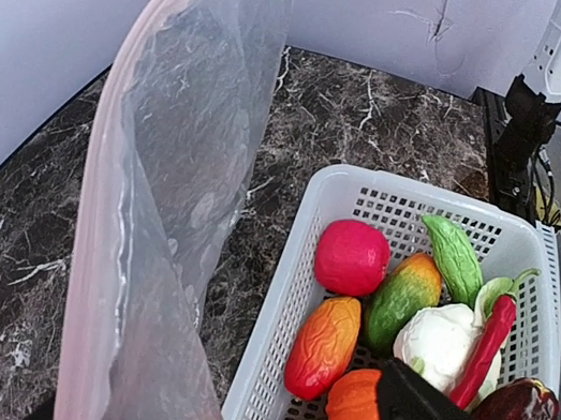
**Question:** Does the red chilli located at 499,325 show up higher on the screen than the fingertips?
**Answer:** yes

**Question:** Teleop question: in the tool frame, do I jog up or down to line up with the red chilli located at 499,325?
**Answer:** down

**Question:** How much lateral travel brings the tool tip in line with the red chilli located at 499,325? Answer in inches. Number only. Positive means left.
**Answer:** -8.5

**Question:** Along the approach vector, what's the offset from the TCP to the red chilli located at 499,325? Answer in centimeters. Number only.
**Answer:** 11.1

